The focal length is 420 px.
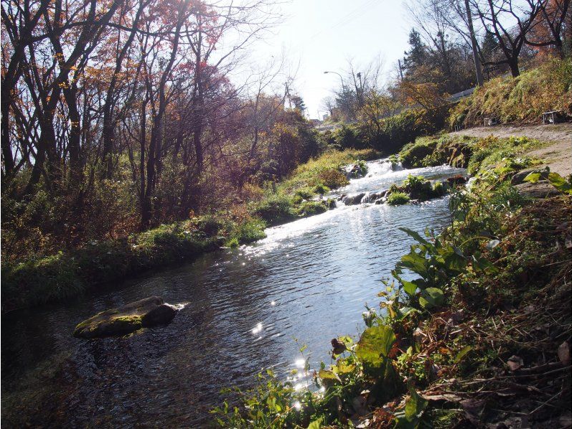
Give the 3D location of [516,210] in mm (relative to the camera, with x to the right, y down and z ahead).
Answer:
(1823, -31, 3336)

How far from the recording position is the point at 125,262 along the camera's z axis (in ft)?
35.0

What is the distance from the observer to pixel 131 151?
1913cm

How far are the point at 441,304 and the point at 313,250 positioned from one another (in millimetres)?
6671

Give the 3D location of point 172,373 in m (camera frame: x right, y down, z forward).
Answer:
(-1.23, 1.72, 4.56)

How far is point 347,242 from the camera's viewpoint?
31.7ft

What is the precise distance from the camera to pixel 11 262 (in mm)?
9255

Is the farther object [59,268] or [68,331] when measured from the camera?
[59,268]

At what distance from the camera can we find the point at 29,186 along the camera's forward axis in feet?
36.6

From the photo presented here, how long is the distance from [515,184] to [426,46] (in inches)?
1726

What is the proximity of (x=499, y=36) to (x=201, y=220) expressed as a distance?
16.5m

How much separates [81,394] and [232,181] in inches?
601

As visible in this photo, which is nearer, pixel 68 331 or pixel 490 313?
pixel 490 313

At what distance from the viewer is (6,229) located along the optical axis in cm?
943

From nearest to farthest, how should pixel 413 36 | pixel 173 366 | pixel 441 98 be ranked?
1. pixel 173 366
2. pixel 441 98
3. pixel 413 36

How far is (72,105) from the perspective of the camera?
1295 centimetres

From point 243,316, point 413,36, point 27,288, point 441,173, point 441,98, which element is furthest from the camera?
point 413,36

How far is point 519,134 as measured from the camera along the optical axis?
1376 centimetres

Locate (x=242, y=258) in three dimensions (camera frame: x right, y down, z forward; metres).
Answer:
(-1.09, 1.10, 10.52)

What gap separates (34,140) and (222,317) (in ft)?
35.7

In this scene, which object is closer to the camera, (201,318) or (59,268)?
(201,318)

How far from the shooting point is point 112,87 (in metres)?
13.6

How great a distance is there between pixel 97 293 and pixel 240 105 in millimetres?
11543
